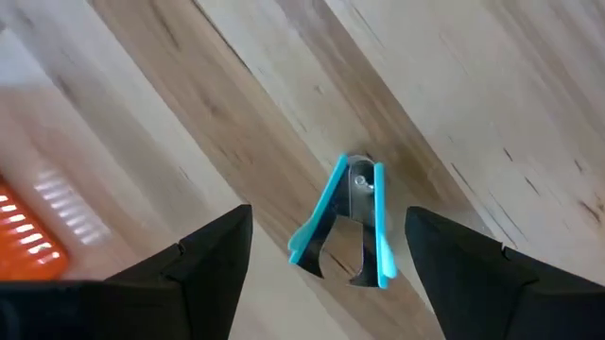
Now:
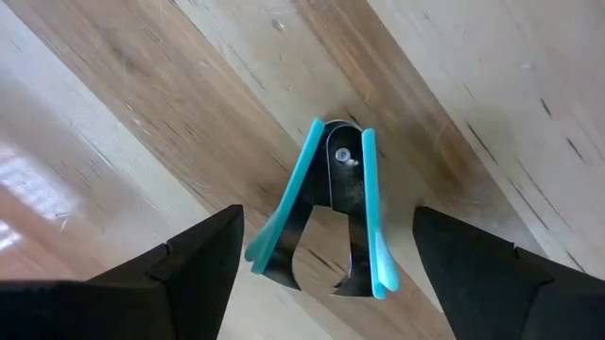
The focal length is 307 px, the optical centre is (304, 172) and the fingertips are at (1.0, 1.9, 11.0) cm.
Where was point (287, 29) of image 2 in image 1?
[325, 92]
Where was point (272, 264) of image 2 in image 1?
[304, 257]
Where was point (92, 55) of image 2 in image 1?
[189, 103]
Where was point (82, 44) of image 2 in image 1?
[184, 96]
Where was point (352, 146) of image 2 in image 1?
[366, 174]
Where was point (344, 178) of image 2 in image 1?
[360, 197]
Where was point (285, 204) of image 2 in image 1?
[317, 214]
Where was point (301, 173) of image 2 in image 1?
[329, 192]
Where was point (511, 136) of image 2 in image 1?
[485, 175]
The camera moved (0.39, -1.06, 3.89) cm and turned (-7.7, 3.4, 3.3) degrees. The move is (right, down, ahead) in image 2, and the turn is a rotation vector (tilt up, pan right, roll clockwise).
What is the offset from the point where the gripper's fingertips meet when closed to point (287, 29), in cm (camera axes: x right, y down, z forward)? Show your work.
In image 1: (325, 92)
Lens distortion: small
With the camera's turn undone = (325, 92) rotated by (7.7, -3.4, -3.3) degrees = (301, 46)
Disparity in y = 46 - 29 = 17 px
Pixels from centre = 46 - 172 = -126 px
Depth = (focal length * move down - pixels from centre * move ahead) / disparity = (307 * (-1.06) - (-126) * 3.89) / 17 = (-325.42 - (-490.14)) / 17 = 164.72 / 17 = 9.7 cm
Right of the camera = (x - centre x) * depth / focal length = (287 - 304) * 9.7 / 307 = -0.5 cm
Down from the camera = (y - centre y) * depth / focal length = (29 - 172) * 9.7 / 307 = -4.5 cm
From the fingertips = (right, down, depth) - fingertips = (-0.5, -4.5, 9.7) - (1.0, 1.9, 11.0) = (-1.5, -6.4, -1.3) cm
Between the fingers? no
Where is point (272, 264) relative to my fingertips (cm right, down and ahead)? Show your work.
In image 1: (304, 257)
Lens distortion: small
With the camera's turn undone = (304, 257) rotated by (7.7, -3.4, -3.3) degrees = (290, 214)
Disparity in y = 214 - 264 = -50 px
Pixels from centre = 214 - 172 = 42 px
Depth = (focal length * move down - pixels from centre * move ahead) / disparity = (307 * (-1.06) - 42 * 3.89) / (-50) = (-325.42 - 163.38) / (-50) = -488.8 / (-50) = 9.8 cm
Right of the camera = (x - centre x) * depth / focal length = (272 - 304) * 9.8 / 307 = -1.0 cm
Down from the camera = (y - centre y) * depth / focal length = (264 - 172) * 9.8 / 307 = 2.9 cm
From the fingertips = (right, down, depth) - fingertips = (-1.0, 2.9, 9.8) - (1.0, 1.9, 11.0) = (-2.0, 1.0, -1.2) cm
Between the fingers? maybe
